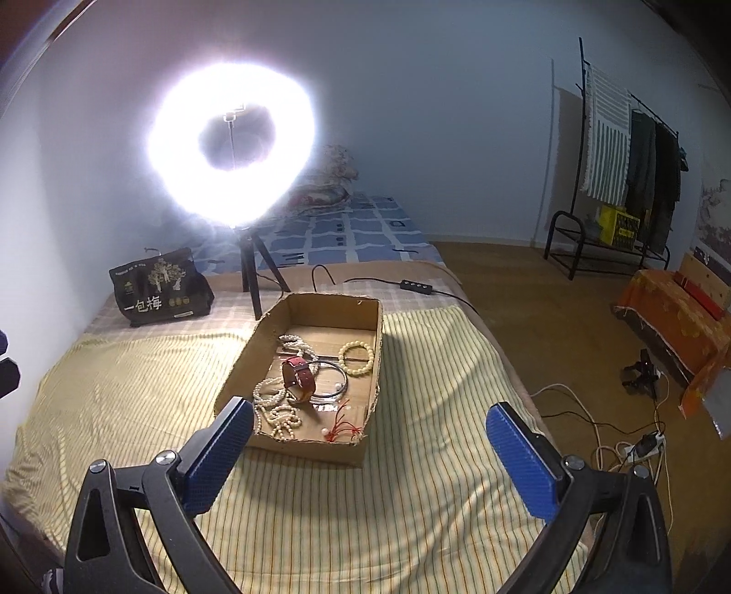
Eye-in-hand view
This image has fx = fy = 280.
[request] In terms of depth, which comes first from the camera: the spot at column 405, row 78 or the red leather watch strap located at column 299, row 374?
[reply] red leather watch strap located at column 299, row 374
[request] Of the yellow striped bedspread located at column 411, row 502 and the black printed bag located at column 160, row 287, which lies nearer to the camera?
[reply] yellow striped bedspread
[request] does the shallow brown cardboard box located at column 319, row 446 sit closer to the lens than the spot at column 341, row 184 does
Yes or no?
[reply] Yes.
